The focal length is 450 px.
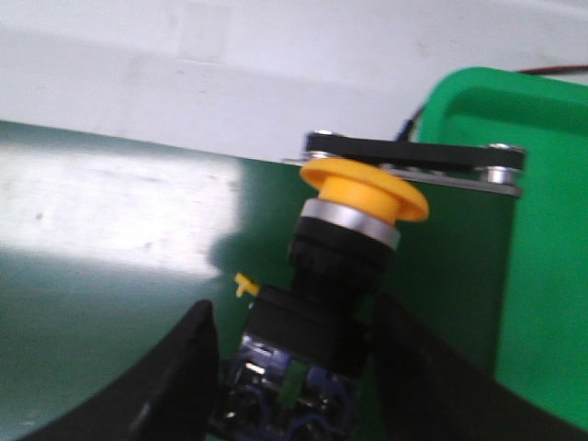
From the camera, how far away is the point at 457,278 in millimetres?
237

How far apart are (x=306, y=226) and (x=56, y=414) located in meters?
0.167

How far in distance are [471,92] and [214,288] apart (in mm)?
205

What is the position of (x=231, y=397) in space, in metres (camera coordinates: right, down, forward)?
(-0.009, 0.030, 0.072)

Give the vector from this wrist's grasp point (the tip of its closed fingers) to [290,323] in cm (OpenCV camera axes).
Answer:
(-0.3, -0.4, -0.6)

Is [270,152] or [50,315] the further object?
[270,152]

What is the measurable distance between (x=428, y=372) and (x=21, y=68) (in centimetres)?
30.8

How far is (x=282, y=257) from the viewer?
22.9 cm

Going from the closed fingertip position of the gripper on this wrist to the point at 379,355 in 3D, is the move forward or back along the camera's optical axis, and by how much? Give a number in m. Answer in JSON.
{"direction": "back", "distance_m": 0.032}

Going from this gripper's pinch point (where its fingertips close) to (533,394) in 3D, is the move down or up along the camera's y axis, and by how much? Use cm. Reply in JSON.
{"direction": "down", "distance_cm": 9.3}

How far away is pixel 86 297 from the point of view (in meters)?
0.217

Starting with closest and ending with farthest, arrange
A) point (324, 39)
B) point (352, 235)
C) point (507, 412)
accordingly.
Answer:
point (507, 412) < point (352, 235) < point (324, 39)

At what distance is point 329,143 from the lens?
254mm

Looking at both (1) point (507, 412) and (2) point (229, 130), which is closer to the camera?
(1) point (507, 412)

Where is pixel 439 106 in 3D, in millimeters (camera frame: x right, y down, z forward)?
(94, -65, 287)

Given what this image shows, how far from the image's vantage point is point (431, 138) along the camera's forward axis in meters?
0.281

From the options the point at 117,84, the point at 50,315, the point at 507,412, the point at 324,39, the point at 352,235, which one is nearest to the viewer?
the point at 507,412

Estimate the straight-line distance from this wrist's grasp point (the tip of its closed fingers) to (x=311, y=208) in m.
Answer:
0.035

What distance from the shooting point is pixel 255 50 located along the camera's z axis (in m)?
0.309

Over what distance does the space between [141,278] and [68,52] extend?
0.555 feet

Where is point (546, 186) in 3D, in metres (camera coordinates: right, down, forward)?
(0.180, -0.016, 0.323)

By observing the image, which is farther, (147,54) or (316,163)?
(147,54)

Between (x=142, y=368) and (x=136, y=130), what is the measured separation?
23.4 cm

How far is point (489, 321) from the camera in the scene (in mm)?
236

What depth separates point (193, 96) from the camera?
30.0 cm

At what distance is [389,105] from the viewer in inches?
12.38

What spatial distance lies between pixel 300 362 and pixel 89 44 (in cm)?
27.2
